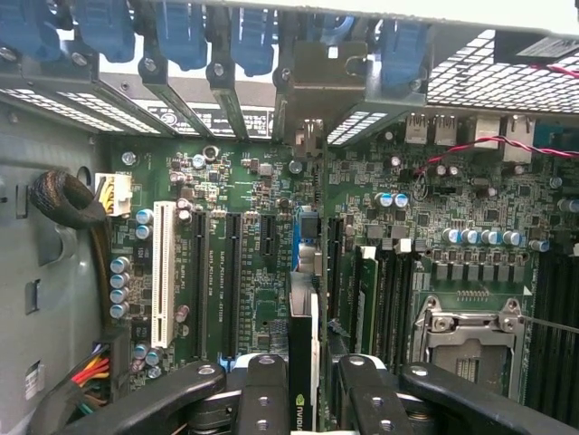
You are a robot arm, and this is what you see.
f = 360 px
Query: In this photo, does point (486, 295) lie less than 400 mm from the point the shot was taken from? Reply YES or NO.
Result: YES
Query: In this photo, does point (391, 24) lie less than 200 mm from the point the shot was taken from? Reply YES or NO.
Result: YES
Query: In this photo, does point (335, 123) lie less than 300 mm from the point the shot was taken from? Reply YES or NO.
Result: YES
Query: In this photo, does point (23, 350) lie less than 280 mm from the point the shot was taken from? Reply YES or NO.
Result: YES
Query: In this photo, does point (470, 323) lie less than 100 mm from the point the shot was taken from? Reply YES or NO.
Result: NO
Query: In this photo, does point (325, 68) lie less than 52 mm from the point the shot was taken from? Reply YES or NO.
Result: NO
